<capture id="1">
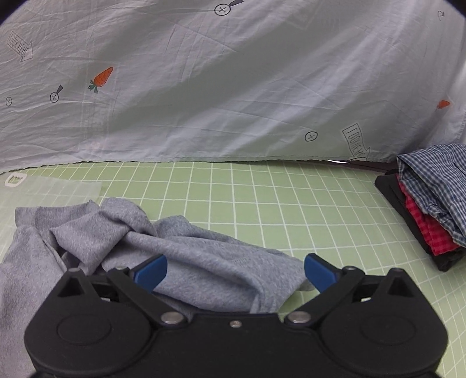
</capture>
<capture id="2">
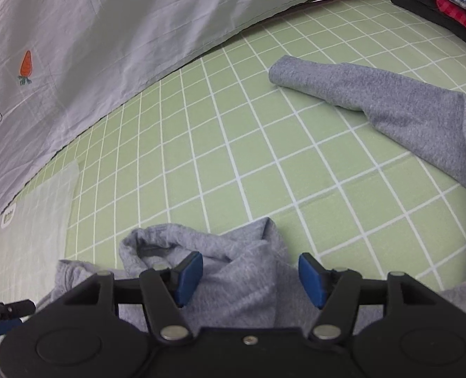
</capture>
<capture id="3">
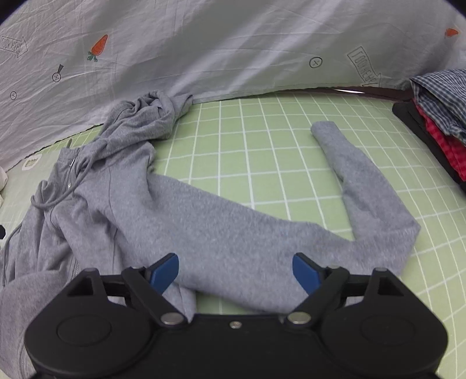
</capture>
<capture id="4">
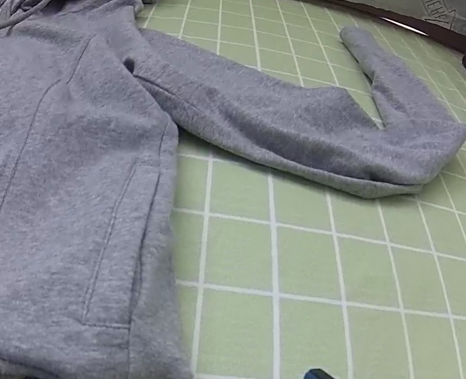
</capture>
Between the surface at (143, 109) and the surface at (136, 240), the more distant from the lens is the surface at (143, 109).
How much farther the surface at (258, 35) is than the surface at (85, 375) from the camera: 12.0 inches.
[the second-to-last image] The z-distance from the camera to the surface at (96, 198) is 9.3 inches.
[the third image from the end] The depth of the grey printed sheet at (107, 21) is 12.4 inches.
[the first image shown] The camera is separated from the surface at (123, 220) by 7.5 inches.
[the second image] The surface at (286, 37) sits 13.0 inches from the camera.
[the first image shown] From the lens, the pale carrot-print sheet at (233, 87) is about 14.2 inches away.
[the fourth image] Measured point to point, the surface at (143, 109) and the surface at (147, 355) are 6.2 inches apart.
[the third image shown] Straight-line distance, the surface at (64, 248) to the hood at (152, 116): 9.6 inches.
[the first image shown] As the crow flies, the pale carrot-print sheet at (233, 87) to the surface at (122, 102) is 9.0 inches.
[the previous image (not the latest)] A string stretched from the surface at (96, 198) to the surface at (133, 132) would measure 4.5 inches.
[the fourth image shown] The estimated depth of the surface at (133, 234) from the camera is 6.6 inches.
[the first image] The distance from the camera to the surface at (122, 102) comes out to 14.4 inches.
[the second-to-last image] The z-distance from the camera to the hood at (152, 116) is 12.5 inches.
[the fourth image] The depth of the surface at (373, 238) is 9.4 inches.
